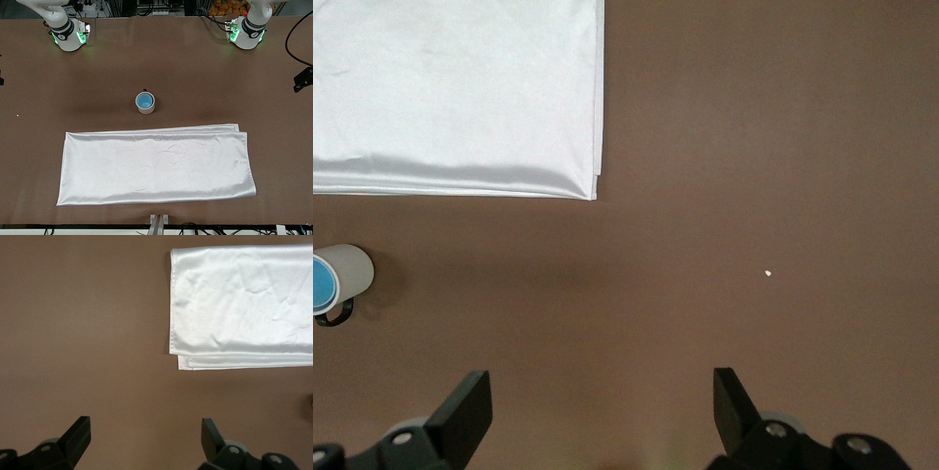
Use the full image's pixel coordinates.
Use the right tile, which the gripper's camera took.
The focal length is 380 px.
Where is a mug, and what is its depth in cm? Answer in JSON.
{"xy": [350, 268], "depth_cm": 56.4}
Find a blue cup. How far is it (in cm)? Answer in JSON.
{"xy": [320, 285], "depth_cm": 54.2}
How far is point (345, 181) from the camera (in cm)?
59.3
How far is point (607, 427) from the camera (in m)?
0.656
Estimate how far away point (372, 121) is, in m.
0.578
